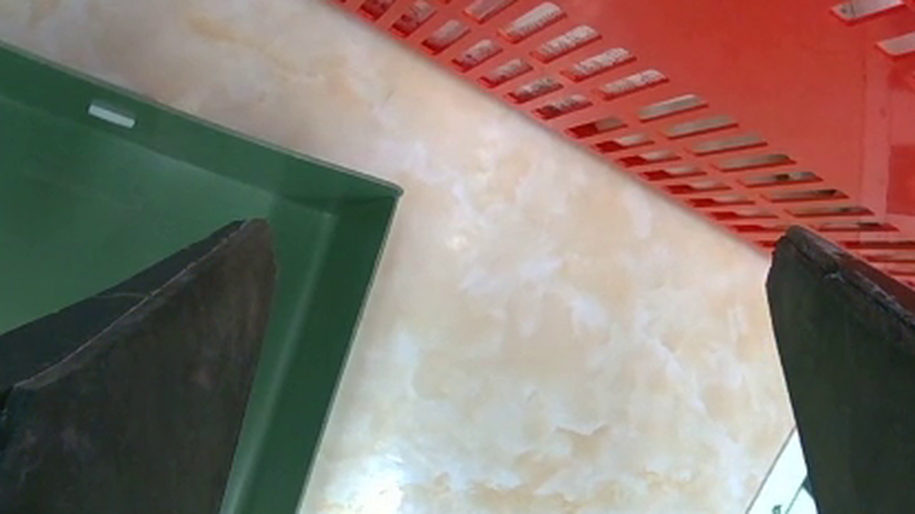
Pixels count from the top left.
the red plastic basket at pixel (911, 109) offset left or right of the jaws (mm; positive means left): -115
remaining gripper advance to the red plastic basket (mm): 86
